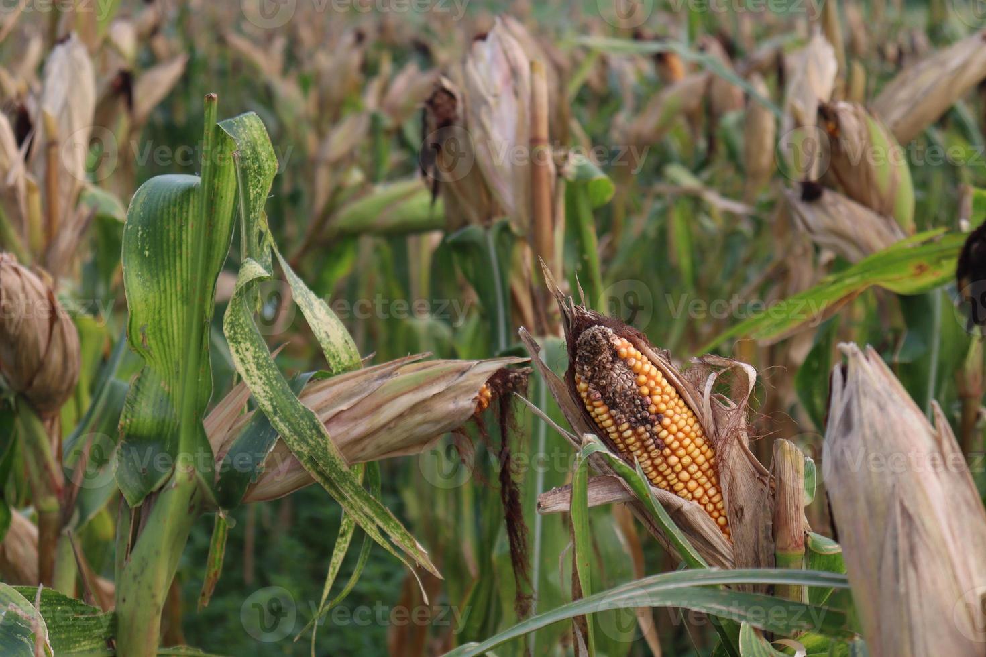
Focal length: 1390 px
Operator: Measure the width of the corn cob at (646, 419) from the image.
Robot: About 5.1 cm
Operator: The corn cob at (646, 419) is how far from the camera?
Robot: About 86.0 cm
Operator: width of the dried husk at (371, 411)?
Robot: About 5.8 cm
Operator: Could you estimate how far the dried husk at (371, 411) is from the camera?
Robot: About 90.0 cm
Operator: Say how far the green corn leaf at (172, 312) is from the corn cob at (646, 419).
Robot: About 31.3 cm
